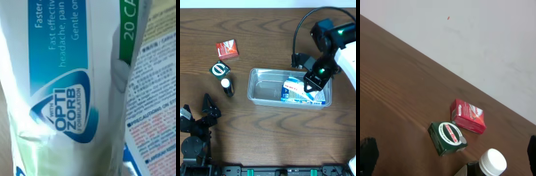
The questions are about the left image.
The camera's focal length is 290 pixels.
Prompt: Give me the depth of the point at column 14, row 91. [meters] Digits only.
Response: 0.074

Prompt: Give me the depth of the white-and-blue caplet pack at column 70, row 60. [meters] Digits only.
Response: 0.074

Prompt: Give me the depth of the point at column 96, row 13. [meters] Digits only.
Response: 0.076

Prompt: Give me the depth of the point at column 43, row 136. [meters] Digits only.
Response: 0.074

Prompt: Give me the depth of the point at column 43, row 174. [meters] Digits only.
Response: 0.075

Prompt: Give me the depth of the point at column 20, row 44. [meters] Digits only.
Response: 0.073

